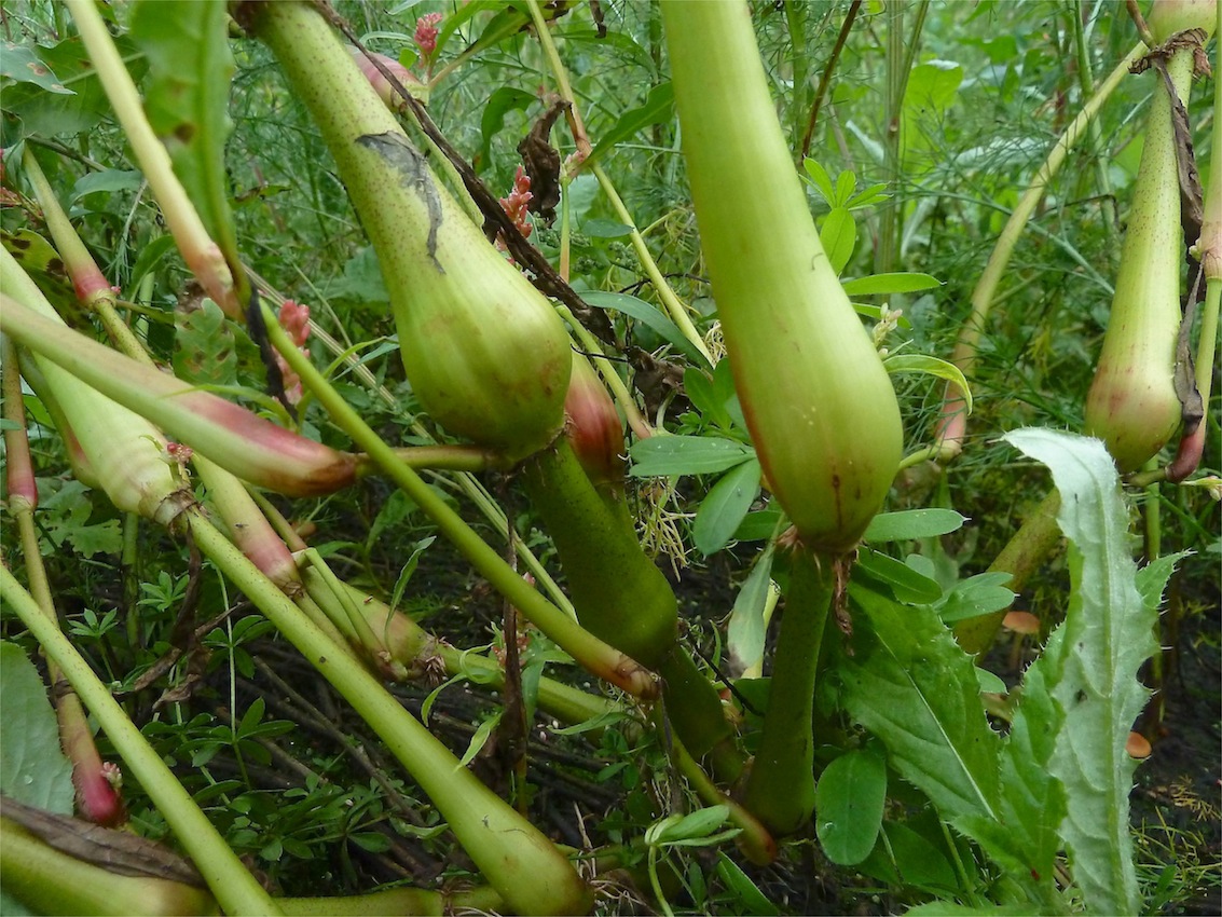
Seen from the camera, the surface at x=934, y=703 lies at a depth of 0.240 m.
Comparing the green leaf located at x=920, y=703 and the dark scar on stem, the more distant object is the green leaf.
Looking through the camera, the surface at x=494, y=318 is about 0.192 m away.
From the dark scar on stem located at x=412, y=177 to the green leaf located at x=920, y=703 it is 0.141 m.
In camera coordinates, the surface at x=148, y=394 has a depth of 0.183 m.
